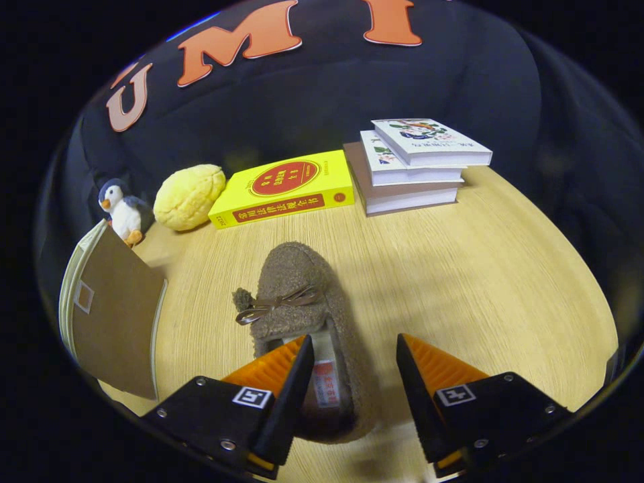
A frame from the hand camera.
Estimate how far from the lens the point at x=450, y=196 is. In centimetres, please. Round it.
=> The point at x=450, y=196 sits about 31 centimetres away.
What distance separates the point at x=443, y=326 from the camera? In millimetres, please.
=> Depth: 176 millimetres.
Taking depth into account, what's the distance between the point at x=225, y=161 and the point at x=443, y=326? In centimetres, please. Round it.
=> About 71 centimetres.
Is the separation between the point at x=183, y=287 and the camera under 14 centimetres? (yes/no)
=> no
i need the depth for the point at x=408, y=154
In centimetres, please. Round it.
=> Maybe 28 centimetres.
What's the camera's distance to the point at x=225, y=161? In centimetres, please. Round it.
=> Close to 60 centimetres.
